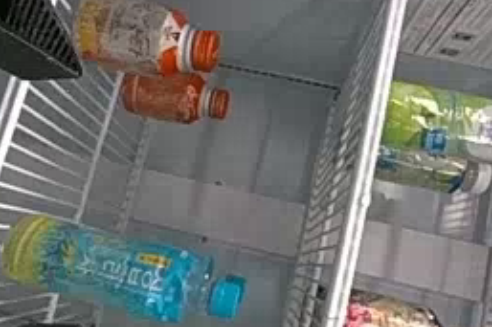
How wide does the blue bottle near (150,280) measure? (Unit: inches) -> Around 2.1 inches across.
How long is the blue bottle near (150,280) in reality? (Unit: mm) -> Somewhere around 206 millimeters.
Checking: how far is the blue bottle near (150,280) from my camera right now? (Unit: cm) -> Maybe 34.0 centimeters.
